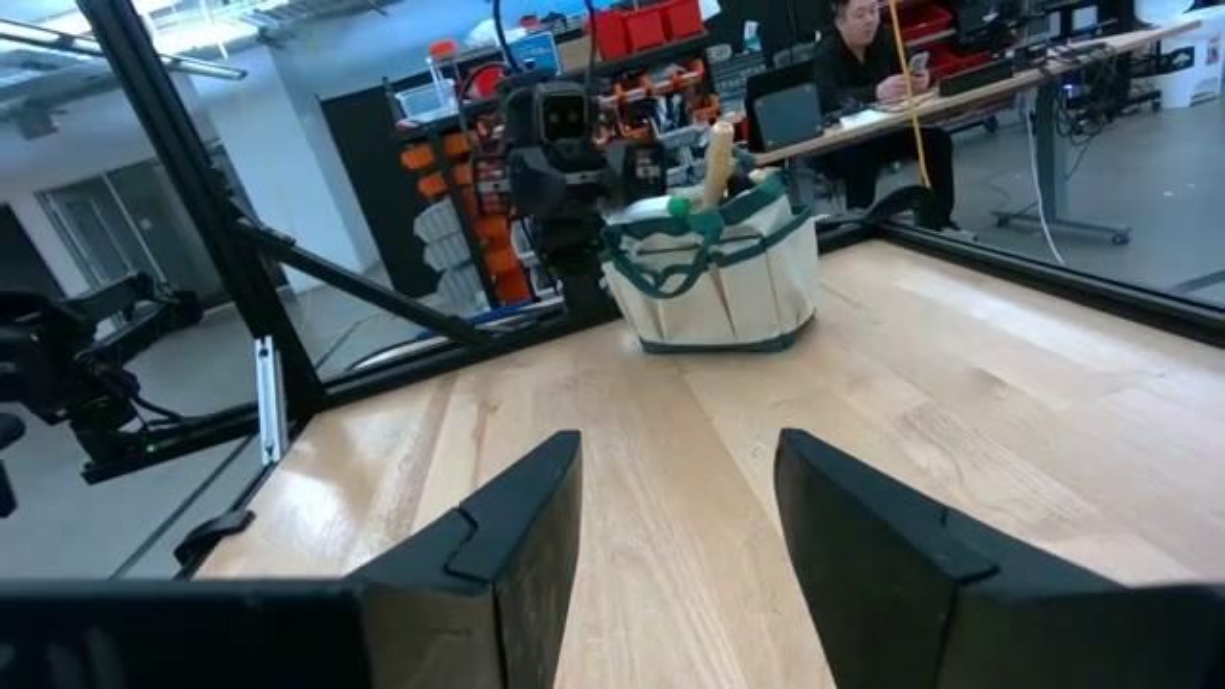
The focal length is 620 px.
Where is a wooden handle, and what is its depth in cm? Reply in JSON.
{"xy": [720, 133], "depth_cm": 51.9}
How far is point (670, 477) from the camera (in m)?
0.423
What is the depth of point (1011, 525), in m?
0.302
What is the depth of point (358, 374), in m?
0.794
